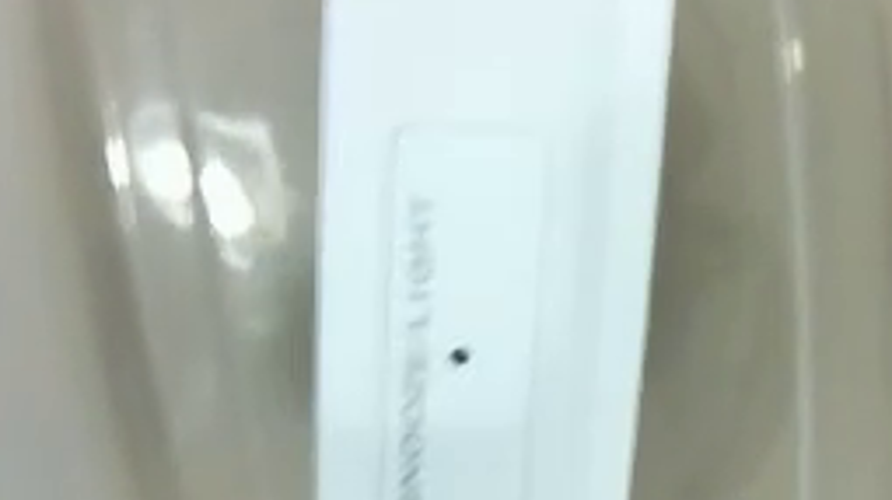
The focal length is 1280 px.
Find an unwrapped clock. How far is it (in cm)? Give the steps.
Pixel: (484, 379)
Endpoints: (316, 283), (648, 304)
Size in the image = √((648 - 316)² + (304 - 283)²) = 333 px
Actual size ≈ 4.7 cm
Depth = focal length × actual size / size in the image = 1280 × 4.7 / 333 = 18.1 cm
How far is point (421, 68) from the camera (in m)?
0.168
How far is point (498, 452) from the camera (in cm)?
18.9
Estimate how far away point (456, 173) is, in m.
0.173
